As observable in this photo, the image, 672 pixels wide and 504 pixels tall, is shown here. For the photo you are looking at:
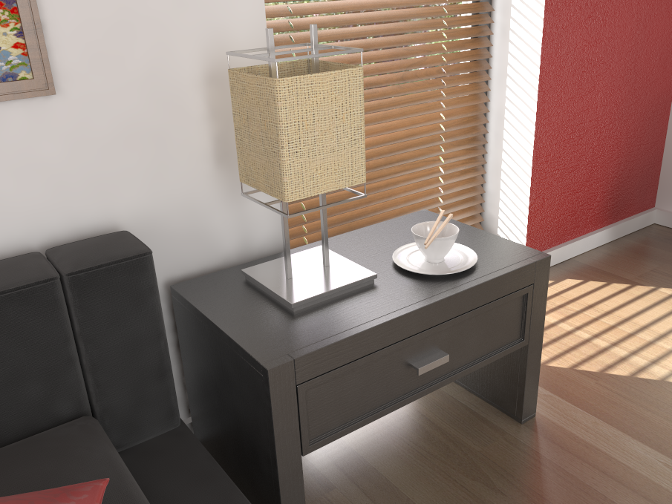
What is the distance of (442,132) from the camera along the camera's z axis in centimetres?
210

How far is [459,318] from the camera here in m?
1.29

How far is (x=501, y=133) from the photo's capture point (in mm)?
2215

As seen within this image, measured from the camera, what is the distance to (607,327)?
194cm

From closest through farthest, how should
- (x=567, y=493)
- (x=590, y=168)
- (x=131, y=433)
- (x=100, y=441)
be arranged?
(x=100, y=441) < (x=131, y=433) < (x=567, y=493) < (x=590, y=168)

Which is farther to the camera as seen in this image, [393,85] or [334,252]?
[393,85]

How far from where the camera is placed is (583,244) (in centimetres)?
242

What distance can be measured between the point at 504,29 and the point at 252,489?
1590mm

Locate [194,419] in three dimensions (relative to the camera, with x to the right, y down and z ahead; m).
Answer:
(-0.31, 0.37, 1.46)

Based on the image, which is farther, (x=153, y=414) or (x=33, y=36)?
(x=153, y=414)

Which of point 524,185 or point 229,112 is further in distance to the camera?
point 524,185

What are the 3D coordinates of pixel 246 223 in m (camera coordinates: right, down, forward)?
(-0.20, -0.06, 1.46)

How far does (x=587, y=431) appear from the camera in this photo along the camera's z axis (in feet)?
4.96

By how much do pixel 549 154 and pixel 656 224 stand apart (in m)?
0.81

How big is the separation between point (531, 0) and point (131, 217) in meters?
1.39

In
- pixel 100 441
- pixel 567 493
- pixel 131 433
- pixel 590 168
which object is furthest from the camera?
pixel 590 168

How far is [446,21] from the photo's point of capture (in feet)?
6.54

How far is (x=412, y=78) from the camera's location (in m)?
1.97

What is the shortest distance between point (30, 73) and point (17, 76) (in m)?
0.02

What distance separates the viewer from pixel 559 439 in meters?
1.49

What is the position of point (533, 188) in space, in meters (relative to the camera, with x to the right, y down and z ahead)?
(0.66, -0.21, 2.18)

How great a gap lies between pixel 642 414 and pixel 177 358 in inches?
43.3

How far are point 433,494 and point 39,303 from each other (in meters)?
0.85
